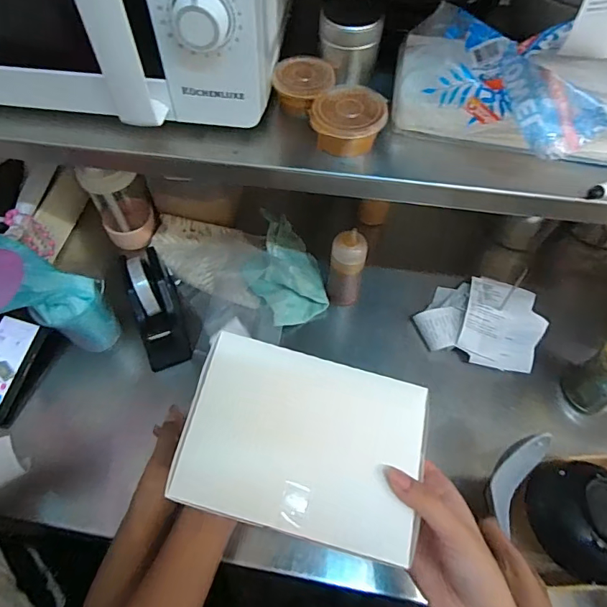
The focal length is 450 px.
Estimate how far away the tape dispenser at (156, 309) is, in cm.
63.9
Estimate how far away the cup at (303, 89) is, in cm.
43.8
